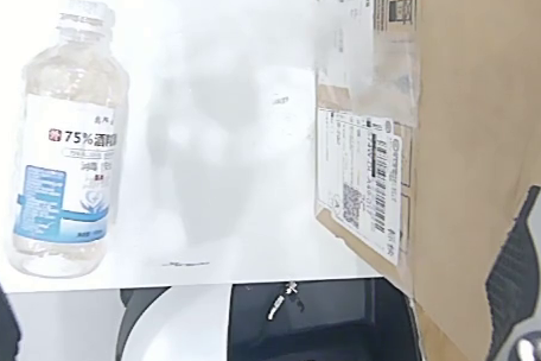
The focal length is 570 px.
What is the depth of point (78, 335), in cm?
107.0
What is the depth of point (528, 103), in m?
0.197
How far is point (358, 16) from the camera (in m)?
0.349
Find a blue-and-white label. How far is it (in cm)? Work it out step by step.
Position in the image: (69, 145)
Opposite edges: (58, 242), (74, 102)
Apparent size = √((74 - 58)² + (242 - 102)²) = 141 px
Physical size ≈ 8.9 cm
Depth = focal length · physical size / apparent size = 570 · 8.9 / 141 = 36.0 cm
